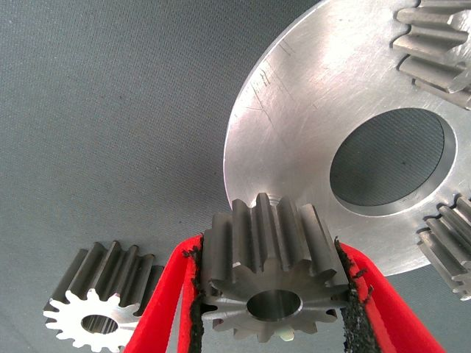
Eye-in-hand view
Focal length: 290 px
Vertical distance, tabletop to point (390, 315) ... 69 millimeters
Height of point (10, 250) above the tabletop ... 0 millimeters
